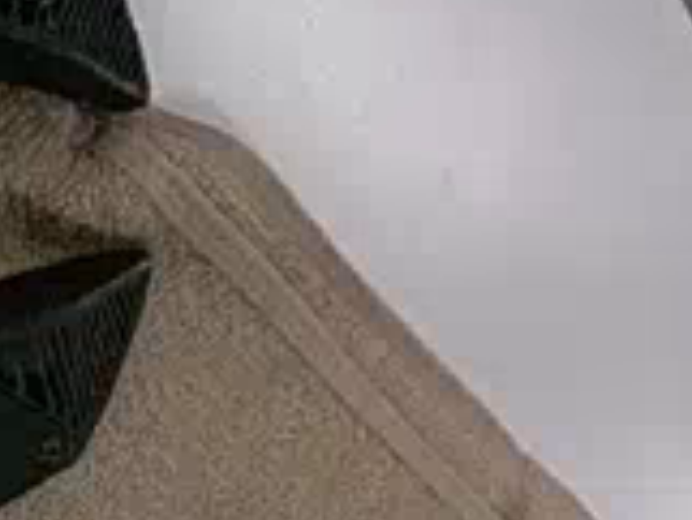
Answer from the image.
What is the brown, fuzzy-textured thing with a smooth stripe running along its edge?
It looks like a towel or a similar piece of brown cloth.
For this image, determine the depth of the towel seen at 255,461.
23.2 cm
Of pixel 672,341 and pixel 182,109, which lies nearer to the camera?
pixel 182,109
Could you estimate how far pixel 556,302 is from the camera?
31.5 cm
Checking: how far is pixel 251,242 from my camera right now?
22.6 cm
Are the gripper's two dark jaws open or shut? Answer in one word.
Open
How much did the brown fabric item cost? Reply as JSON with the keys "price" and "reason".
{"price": null, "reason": "The photo doesn't show what it cost, so I can't tell."}
